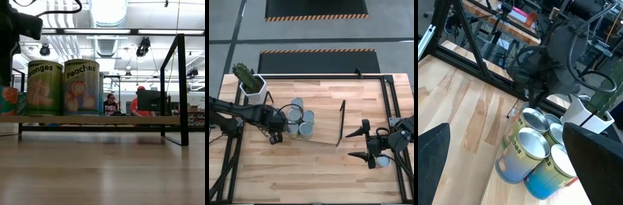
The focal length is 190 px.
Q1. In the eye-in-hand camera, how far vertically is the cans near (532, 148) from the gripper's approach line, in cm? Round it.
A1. 14 centimeters down

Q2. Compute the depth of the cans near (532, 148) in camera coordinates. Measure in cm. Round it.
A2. 33 centimeters

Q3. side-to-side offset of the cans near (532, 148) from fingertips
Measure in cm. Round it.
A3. 6 centimeters to the right

